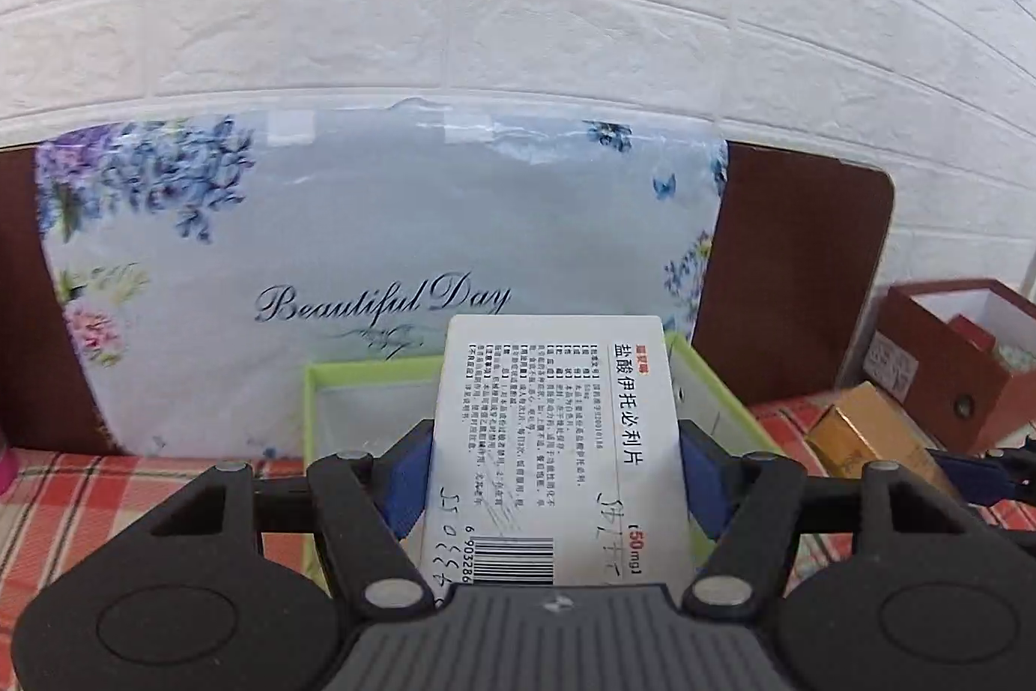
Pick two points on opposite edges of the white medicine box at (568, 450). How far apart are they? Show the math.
Actual size ≈ 6.0 cm
Opposite edges: (432, 450), (680, 451)
Apparent size = √((680 − 432)² + (451 − 450)²) = 248 px
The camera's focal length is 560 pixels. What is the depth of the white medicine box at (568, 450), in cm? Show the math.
Distance from the camera = focal length × actual size / apparent size = 560 × 6.0 / 248 = 13.5 cm
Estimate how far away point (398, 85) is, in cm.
31.7
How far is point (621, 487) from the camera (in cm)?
12.4
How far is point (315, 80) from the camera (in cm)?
29.9
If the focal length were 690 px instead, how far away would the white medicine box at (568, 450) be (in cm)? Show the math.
Distance from the camera = focal length × actual size / apparent size = 690 × 6.0 / 248 = 16.7 cm
